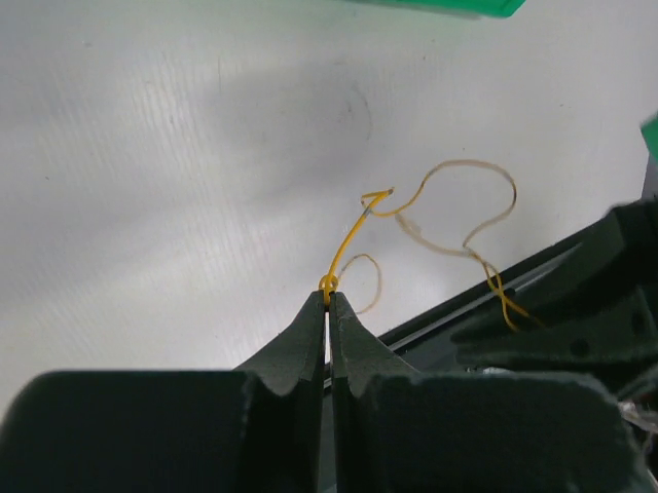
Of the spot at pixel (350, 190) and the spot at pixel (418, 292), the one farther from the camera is the spot at pixel (418, 292).
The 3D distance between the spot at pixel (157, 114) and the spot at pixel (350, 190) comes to 16cm.
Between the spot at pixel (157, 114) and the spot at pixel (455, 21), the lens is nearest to the spot at pixel (157, 114).
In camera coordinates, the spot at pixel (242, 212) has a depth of 31cm.
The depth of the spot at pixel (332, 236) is 36cm.
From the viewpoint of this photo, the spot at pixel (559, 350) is 19cm away.
